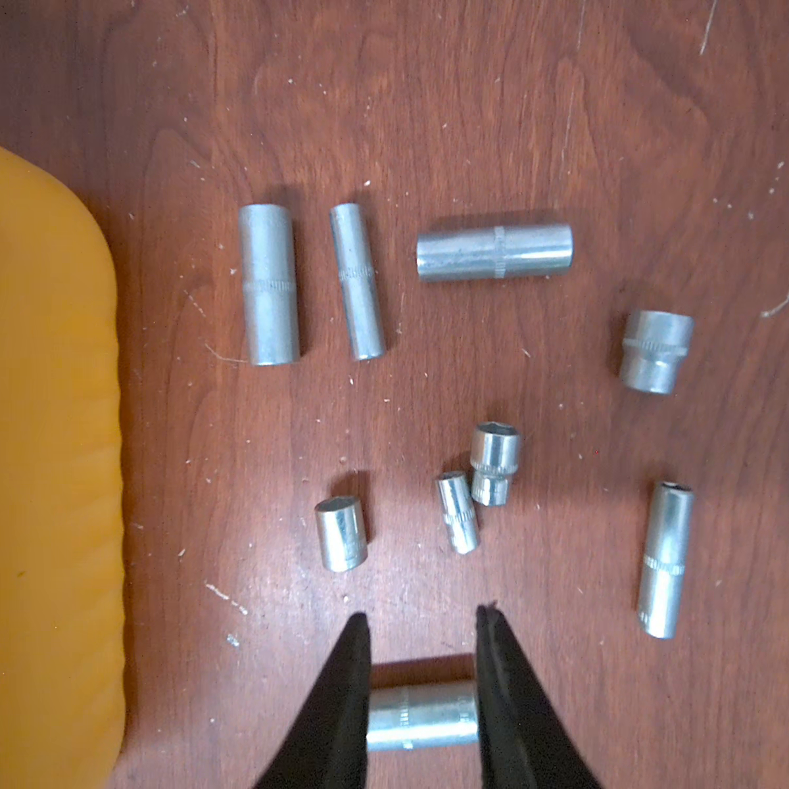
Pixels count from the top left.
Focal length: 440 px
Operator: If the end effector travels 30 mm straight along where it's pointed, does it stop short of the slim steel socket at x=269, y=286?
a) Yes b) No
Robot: a) Yes
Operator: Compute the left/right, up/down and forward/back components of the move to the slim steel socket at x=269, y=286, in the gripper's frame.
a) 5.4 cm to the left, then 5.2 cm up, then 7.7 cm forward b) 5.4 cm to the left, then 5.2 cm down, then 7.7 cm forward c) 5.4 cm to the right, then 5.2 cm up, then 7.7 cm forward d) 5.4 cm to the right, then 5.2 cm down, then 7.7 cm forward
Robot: a) 5.4 cm to the left, then 5.2 cm up, then 7.7 cm forward
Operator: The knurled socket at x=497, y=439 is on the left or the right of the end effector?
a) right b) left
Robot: a) right
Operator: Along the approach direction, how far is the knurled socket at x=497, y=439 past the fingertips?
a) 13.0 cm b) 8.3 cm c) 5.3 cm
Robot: c) 5.3 cm
